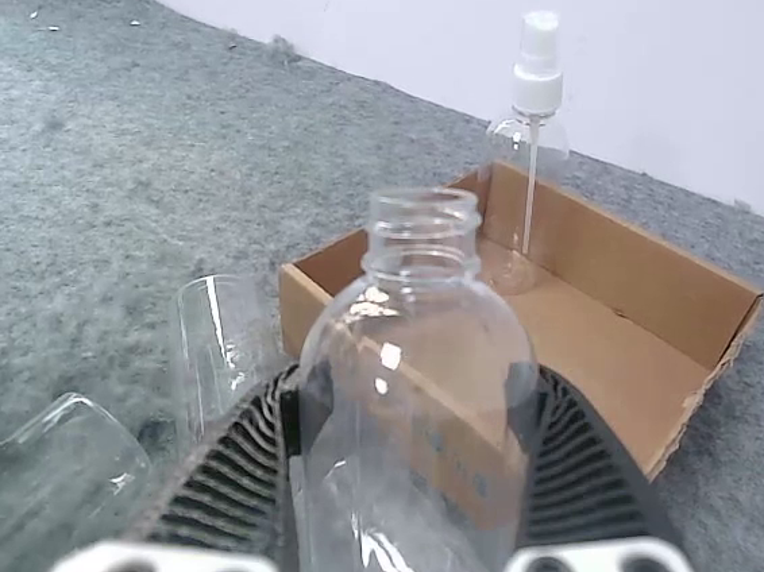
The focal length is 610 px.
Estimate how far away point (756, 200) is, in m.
0.498
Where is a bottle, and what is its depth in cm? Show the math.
Pixel: (527, 138)
Edge pixels: (489, 152), (568, 152)
Apparent size = 568 - 489 = 79 px
Real size ≈ 4.4 cm
Depth = focal length · real size / apparent size = 610 · 4.4 / 79 = 34.0 cm
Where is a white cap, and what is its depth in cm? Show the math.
Pixel: (537, 77)
Edge pixels: (516, 62), (558, 62)
Apparent size = 558 - 516 = 42 px
Real size ≈ 2.1 cm
Depth = focal length · real size / apparent size = 610 · 2.1 / 42 = 30.5 cm
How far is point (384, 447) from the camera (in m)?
0.112
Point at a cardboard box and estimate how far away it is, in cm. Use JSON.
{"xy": [625, 313], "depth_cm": 37.9}
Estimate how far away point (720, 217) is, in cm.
48.8
